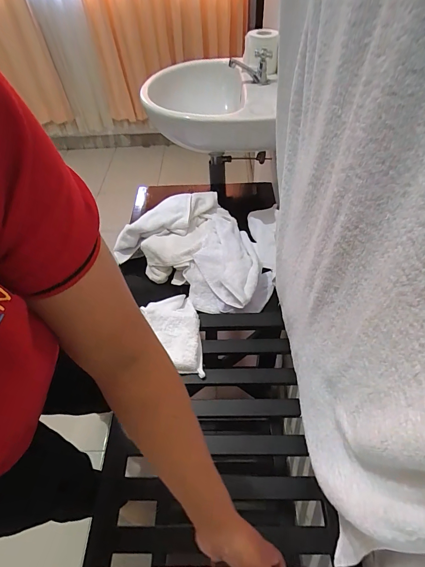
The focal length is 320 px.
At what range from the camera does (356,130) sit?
290 mm

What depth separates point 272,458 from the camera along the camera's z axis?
542 mm

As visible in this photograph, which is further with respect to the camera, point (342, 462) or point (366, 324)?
point (342, 462)

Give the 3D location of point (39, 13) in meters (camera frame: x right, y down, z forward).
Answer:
(-1.023, -1.590, 1.876)

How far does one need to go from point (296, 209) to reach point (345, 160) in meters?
0.24

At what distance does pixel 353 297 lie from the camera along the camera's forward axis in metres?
0.35

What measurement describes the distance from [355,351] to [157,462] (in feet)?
0.85

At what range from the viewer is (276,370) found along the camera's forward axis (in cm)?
63.6

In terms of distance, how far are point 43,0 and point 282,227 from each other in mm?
2240

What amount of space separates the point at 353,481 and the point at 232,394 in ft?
0.91

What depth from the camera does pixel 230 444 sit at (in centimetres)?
55.7

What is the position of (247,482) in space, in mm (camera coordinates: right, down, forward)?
(58, 326, 521)

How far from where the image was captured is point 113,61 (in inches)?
82.00

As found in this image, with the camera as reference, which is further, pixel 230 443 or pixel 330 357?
pixel 230 443

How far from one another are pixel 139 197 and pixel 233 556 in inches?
42.03

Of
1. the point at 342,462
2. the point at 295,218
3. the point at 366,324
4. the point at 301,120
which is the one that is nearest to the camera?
the point at 366,324

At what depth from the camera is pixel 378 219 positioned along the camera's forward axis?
0.935 feet

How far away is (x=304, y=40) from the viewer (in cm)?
49.7

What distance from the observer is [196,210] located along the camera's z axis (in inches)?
36.35

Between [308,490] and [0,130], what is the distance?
1.964 ft

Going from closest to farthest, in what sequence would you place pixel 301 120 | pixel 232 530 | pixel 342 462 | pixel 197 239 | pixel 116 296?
pixel 116 296, pixel 232 530, pixel 342 462, pixel 301 120, pixel 197 239

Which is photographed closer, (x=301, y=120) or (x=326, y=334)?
(x=326, y=334)

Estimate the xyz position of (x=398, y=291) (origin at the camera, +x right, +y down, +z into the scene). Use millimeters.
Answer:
(152, 6, 261)
